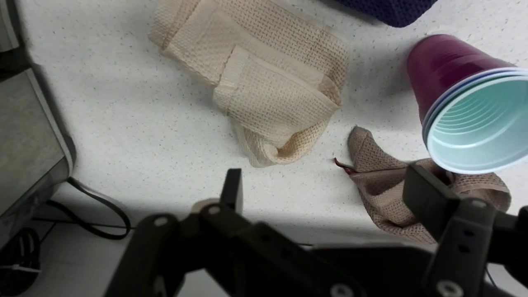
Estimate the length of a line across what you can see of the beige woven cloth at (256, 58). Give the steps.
True size ≈ 12.4 cm
Edge pixels: (213, 93), (306, 18)
Size in pixels = √((306 − 213)² + (93 − 18)²) = 119 px
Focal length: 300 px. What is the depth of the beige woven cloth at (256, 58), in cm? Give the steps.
Distance from the camera = focal length × true size ÷ size in pixels = 300 × 12.4 ÷ 119 = 31.3 cm
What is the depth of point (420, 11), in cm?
27.0
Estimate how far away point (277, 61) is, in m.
0.329
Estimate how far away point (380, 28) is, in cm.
31.5
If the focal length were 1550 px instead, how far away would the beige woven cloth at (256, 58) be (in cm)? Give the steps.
Distance from the camera = focal length × true size ÷ size in pixels = 1550 × 12.4 ÷ 119 = 161.5 cm
